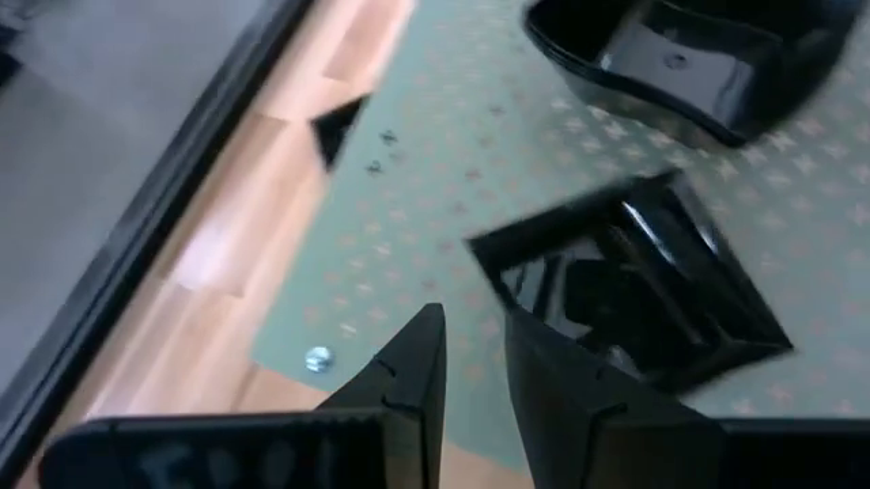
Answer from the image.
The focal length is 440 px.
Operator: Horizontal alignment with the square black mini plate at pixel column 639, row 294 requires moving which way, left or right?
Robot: Right
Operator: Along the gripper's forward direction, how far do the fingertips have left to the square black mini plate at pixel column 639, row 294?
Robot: Approx. 0.025 metres
